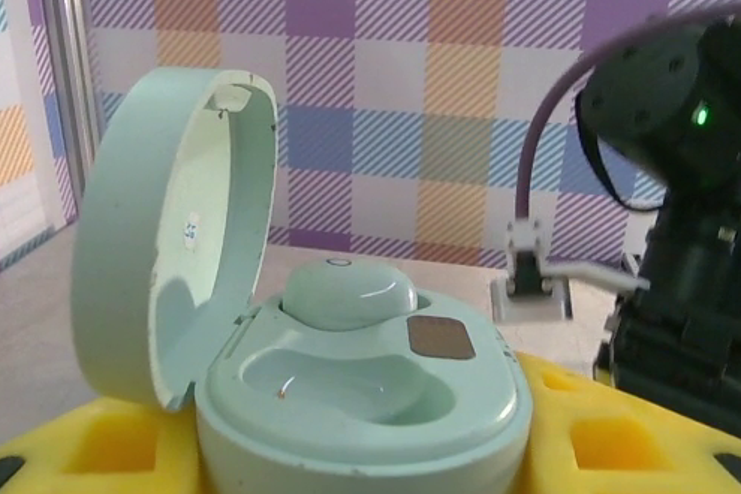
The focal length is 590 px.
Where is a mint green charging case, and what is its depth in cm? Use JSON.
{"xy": [397, 431], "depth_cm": 5.5}
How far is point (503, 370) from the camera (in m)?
0.070
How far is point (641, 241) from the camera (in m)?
0.737
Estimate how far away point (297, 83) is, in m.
0.754
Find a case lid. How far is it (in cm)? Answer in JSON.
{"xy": [195, 207], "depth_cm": 8.1}
